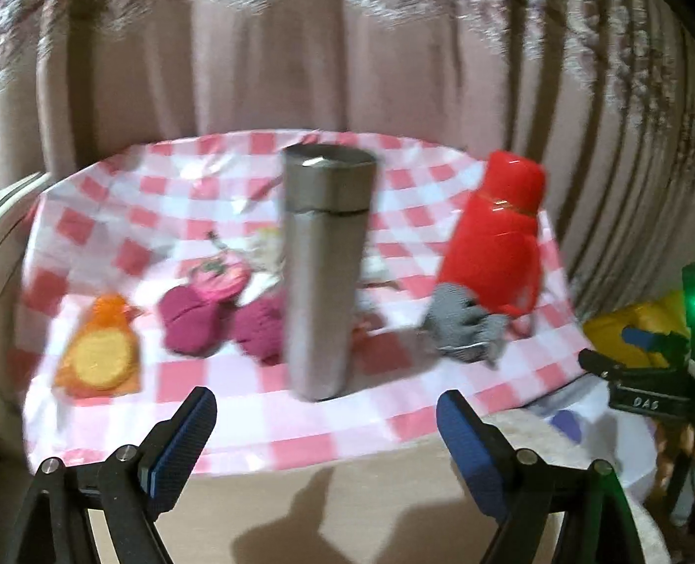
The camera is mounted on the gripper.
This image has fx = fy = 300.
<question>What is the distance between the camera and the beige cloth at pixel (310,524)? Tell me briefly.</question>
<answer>In this image, the depth of the beige cloth at pixel (310,524) is roughly 169mm.</answer>
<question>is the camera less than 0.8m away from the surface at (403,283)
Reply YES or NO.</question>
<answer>YES</answer>
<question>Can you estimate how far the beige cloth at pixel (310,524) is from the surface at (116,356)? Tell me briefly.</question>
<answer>As the crow flies, the surface at (116,356) to the beige cloth at pixel (310,524) is 259mm.</answer>
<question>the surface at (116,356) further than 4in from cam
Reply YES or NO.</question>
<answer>YES</answer>
